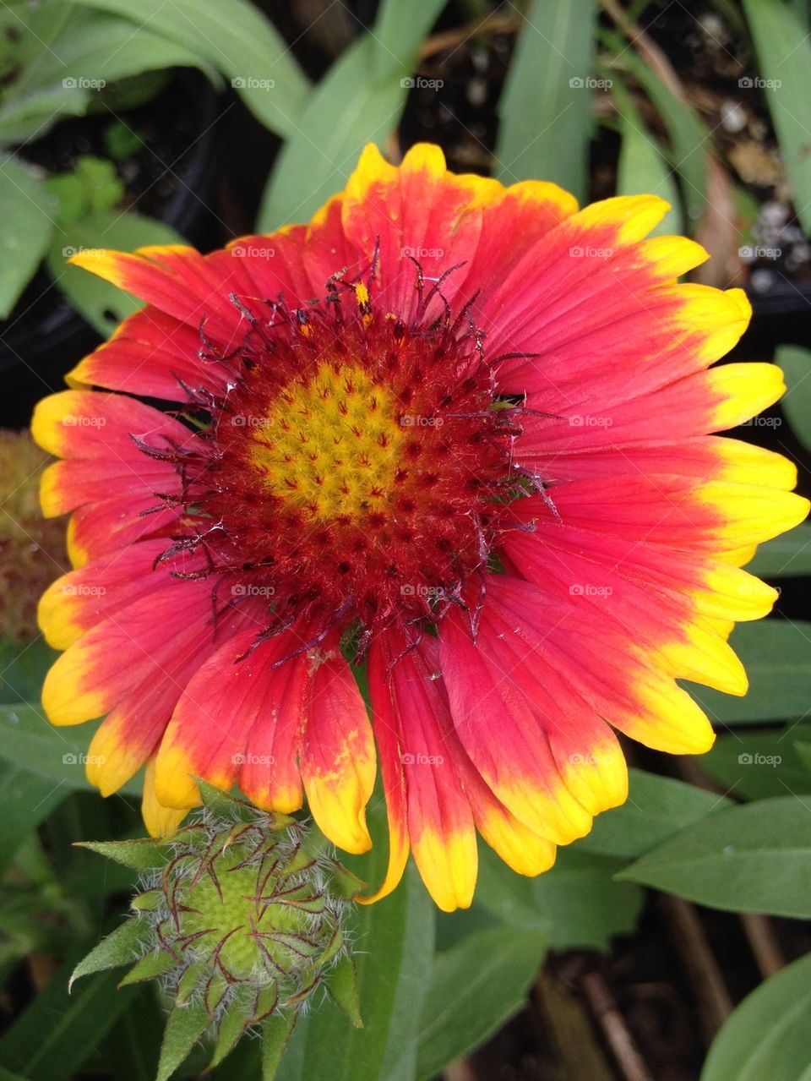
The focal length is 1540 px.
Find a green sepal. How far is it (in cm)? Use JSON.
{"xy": [130, 852], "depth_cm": 14.5}
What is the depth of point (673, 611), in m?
0.14
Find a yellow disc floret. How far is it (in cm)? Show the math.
Pixel: (330, 444)
Edge pixels: (309, 515), (354, 365)
Span in the image = sqrt((354 - 309)^2 + (515 - 365)^2) = 157 px
Actual span: about 1.6 cm
Distance = focal length * actual span / span in the image = 1540 * 1.6 / 157 = 15.7 cm
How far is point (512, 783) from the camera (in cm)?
14.4
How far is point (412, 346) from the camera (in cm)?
16.0
